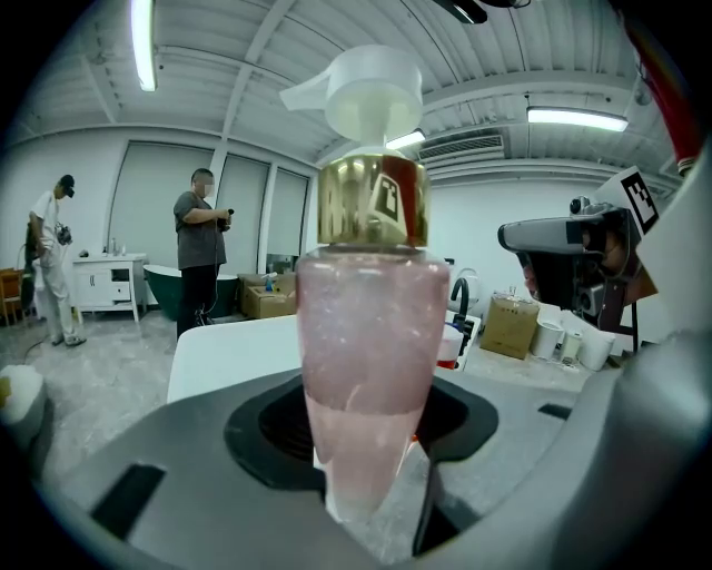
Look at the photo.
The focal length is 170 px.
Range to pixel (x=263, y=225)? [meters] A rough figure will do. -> 2.71 meters.
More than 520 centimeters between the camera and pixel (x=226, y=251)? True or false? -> False.
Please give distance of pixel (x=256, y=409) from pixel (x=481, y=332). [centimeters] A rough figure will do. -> 315 centimeters.
